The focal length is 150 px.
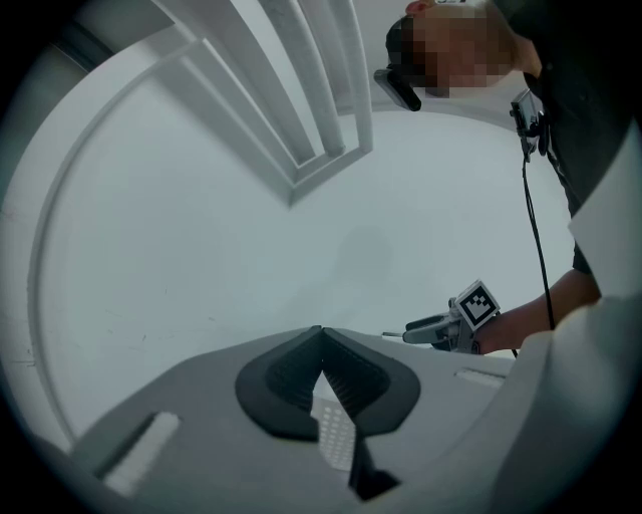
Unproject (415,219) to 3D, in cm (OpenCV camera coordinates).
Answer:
(50.2, -18.6, 71.6)

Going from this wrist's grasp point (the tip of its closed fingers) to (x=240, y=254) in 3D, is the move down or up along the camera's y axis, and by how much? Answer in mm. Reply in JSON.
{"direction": "up", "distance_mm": 53}

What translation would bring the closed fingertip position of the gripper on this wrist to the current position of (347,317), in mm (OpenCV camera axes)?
(123, 259, 598)

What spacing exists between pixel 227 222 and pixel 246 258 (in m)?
0.188

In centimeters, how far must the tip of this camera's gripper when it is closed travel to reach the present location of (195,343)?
61.0

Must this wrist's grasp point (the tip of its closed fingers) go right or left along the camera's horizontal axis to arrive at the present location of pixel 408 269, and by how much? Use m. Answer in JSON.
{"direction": "right", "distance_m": 0.418}

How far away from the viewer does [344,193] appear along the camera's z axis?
2.912ft

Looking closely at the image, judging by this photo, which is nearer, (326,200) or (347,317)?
(347,317)

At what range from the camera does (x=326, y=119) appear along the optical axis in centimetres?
71.6

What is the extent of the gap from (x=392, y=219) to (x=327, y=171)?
0.561 m

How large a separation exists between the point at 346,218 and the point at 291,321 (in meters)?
0.659

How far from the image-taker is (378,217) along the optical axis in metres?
0.784

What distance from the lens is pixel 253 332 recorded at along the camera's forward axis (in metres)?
0.693

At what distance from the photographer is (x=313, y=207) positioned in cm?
93.3

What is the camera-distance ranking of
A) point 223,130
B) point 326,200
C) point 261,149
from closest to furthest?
1. point 223,130
2. point 261,149
3. point 326,200

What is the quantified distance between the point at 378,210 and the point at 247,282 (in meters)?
0.780

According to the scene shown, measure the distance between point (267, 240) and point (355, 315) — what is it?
1.991 feet

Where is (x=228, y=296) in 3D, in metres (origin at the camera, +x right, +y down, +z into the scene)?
(-0.389, 0.178, 0.567)

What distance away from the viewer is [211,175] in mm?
460

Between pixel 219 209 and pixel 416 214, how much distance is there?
3.068ft

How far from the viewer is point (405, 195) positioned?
2.500 ft

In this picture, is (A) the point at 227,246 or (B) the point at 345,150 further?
(B) the point at 345,150

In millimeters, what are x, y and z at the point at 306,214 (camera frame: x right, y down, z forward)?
(-91, -254, 935)

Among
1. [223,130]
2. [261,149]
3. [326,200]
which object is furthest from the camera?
[326,200]

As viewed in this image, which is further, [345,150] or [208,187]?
[345,150]

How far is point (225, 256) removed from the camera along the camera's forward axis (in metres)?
0.556

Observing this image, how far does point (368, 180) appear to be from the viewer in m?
0.858
